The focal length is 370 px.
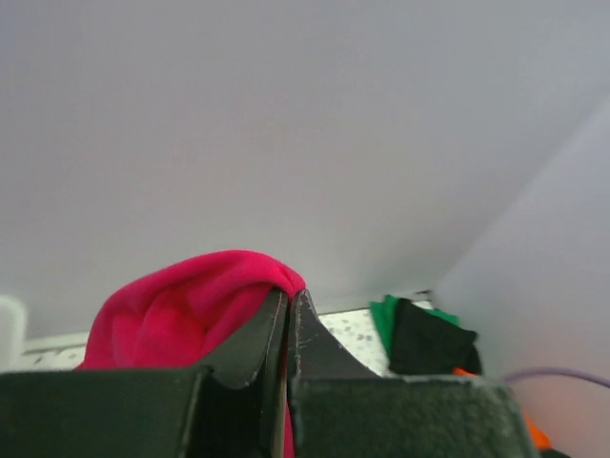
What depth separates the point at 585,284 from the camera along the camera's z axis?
75.1 cm

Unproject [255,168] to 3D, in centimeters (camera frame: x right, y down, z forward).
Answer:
(-7.5, -8.7, 50.7)

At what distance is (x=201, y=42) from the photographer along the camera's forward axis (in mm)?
366

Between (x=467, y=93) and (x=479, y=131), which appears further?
(x=479, y=131)

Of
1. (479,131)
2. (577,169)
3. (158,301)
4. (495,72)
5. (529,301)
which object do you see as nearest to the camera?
(158,301)

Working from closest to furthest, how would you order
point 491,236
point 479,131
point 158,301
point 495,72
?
point 158,301, point 495,72, point 479,131, point 491,236

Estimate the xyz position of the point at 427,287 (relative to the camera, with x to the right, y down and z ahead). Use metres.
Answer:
(0.330, 0.158, 1.054)

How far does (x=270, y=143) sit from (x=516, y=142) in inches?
19.56

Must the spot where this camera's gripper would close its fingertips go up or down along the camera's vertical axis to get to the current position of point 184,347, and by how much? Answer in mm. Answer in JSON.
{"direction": "down", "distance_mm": 21}

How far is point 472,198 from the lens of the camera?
792 mm

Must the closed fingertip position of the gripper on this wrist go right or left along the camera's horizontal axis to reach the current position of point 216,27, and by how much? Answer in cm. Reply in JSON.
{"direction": "left", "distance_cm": 8.5}

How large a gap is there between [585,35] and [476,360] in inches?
25.89

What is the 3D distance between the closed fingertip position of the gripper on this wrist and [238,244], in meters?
0.469

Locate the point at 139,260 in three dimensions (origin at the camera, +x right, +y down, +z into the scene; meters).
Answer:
(-0.252, 0.042, 0.544)

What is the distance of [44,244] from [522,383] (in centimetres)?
97.2

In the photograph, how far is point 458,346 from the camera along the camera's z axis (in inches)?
33.50

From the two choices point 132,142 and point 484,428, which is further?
point 132,142

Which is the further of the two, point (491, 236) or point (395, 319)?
point (491, 236)

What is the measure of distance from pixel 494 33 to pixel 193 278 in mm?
532

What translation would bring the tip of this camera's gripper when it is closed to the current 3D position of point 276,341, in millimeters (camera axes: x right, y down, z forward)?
(0, 3, -56)

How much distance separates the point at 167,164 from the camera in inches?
17.68

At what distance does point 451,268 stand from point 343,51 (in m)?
0.751

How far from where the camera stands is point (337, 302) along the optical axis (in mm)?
880

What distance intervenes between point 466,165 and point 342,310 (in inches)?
16.36

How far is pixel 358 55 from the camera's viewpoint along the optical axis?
44.4cm

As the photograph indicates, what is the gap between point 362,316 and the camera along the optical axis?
0.880 m

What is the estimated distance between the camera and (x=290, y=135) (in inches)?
19.26
